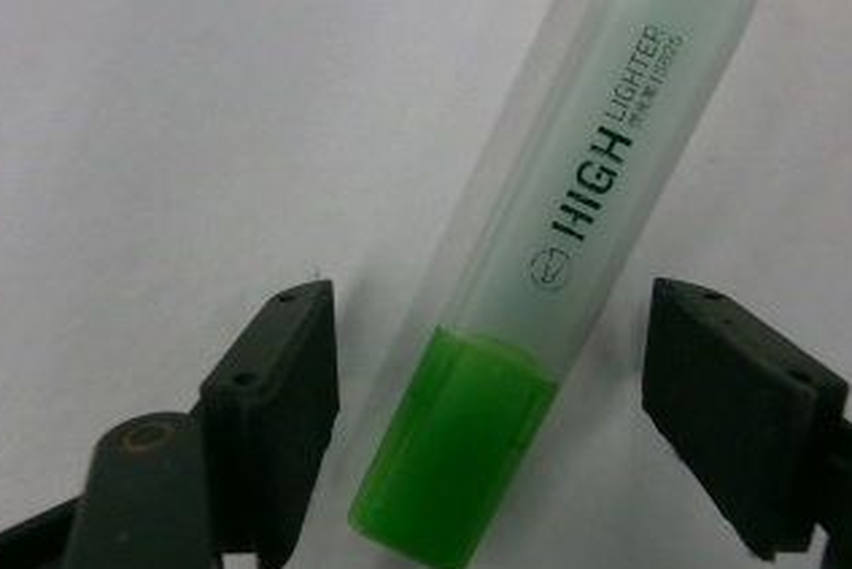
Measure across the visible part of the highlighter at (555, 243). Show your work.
Real size ≈ 2.5 cm
Edge pixels: (493, 212), (616, 274)
Size in the image = √((616 - 493)² + (274 - 212)²) = 138 px
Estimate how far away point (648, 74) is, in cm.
9.6
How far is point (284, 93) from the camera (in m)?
0.111
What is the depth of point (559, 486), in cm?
11.4
